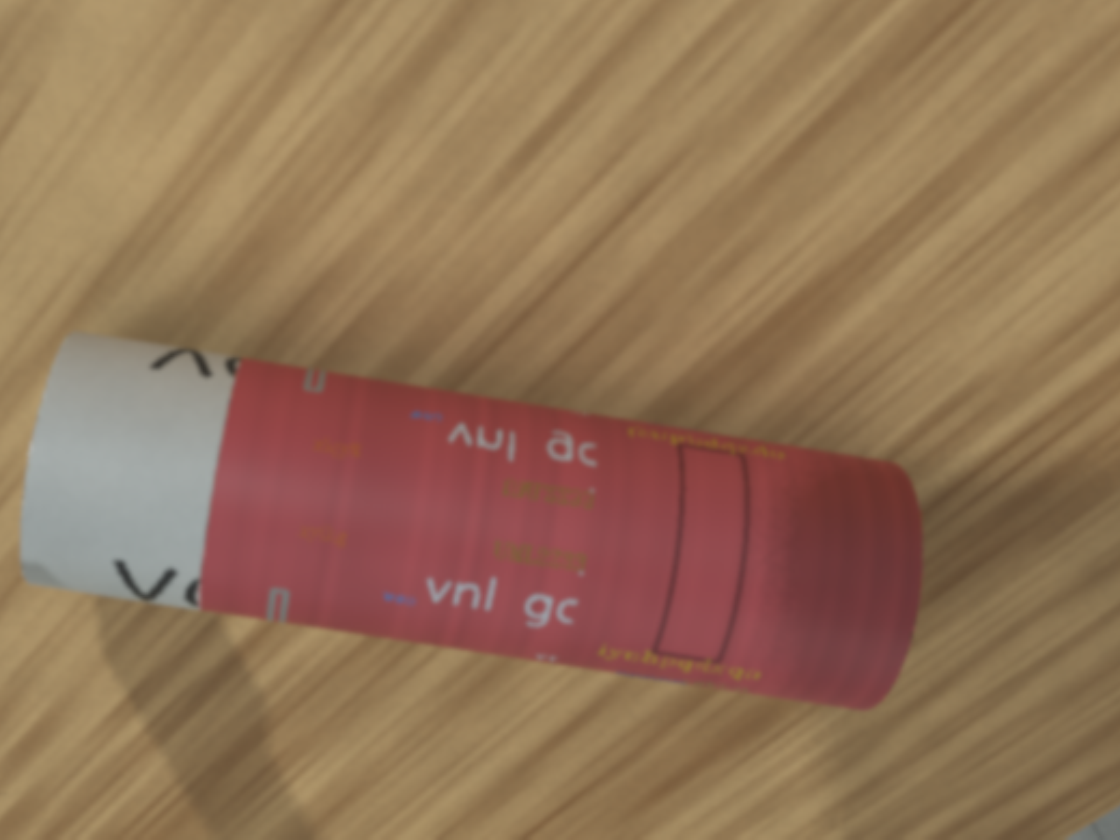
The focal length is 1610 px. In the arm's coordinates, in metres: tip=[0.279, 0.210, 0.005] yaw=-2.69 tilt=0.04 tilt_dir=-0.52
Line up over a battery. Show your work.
Battery: at (470, 522)
Spot straight below the gripper: (598, 449)
Error right in the picture ≈ -0.010 m
Error up in the picture ≈ -0.002 m
Picture right, in the arm's axes = (cos(yaw), sin(yaw)) = (cos(-2.69), sin(-2.69)) = (-0.900, -0.436)
Picture up, in the arm's axes = (-sin(yaw), cos(yaw)) = (0.436, -0.900)
Move = error right × picture right + error up × picture up = -0.010 × (-0.900, -0.436) + (-0.002) × (0.436, -0.900) = (0.008, 0.006) m
New position = tip + move = (0.279, 0.210) + (0.008, 0.006) = (0.287, 0.216) m
Distance to move = √(0.008² + 0.006²) = 0.010 m
Lined up before the move (within 0.02 m)? 0.010 < 0.02, so yes
